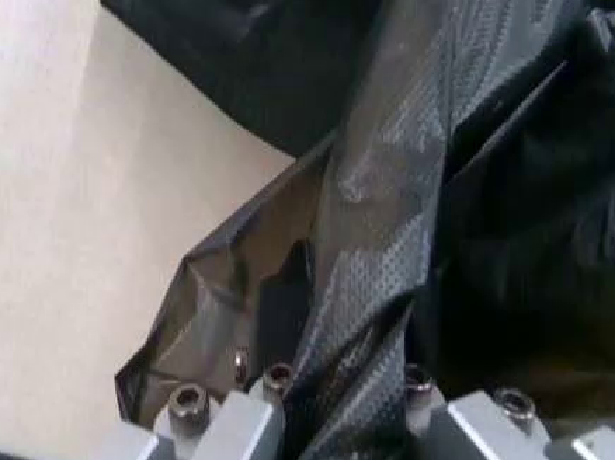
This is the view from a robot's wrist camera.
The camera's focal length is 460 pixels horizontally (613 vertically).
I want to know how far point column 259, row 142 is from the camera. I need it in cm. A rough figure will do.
33 centimeters

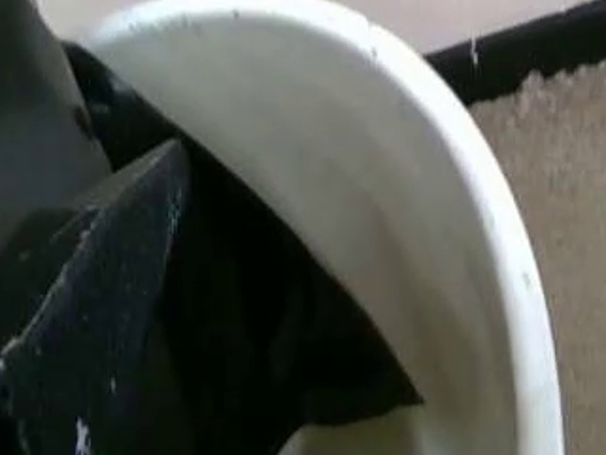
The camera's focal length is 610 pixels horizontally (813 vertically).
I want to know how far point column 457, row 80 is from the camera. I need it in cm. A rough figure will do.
51 centimeters

